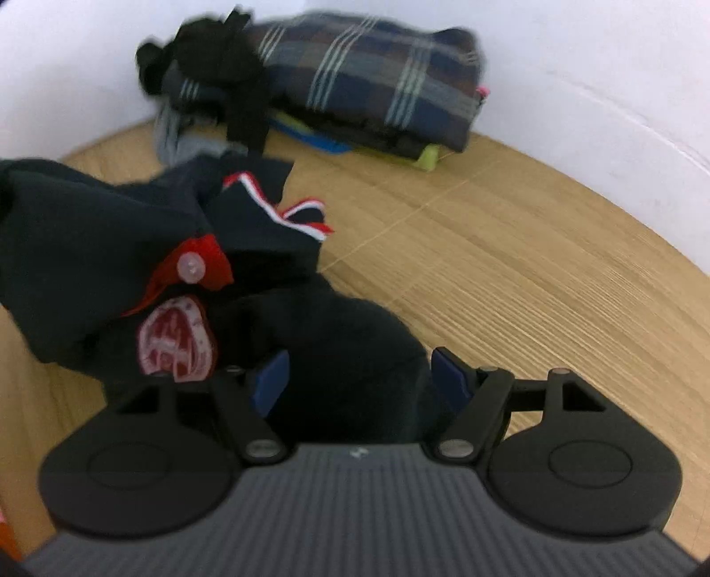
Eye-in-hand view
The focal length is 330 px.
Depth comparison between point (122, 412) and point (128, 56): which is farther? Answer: I'd go with point (128, 56).
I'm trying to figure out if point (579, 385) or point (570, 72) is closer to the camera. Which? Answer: Point (579, 385), by the look of it.
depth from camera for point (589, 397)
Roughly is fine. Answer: 75 millimetres.
